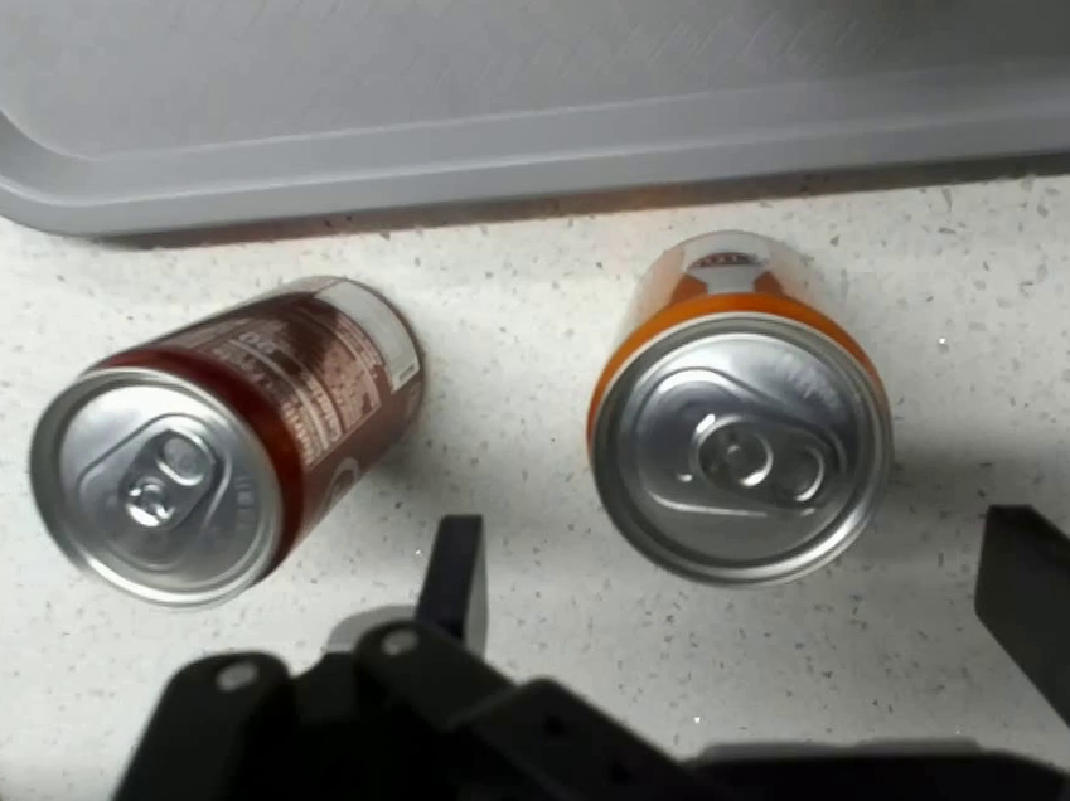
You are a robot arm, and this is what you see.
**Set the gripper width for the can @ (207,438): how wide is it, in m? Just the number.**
0.05

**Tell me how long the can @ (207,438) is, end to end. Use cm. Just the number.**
10

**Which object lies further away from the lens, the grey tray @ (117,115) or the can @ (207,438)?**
grey tray

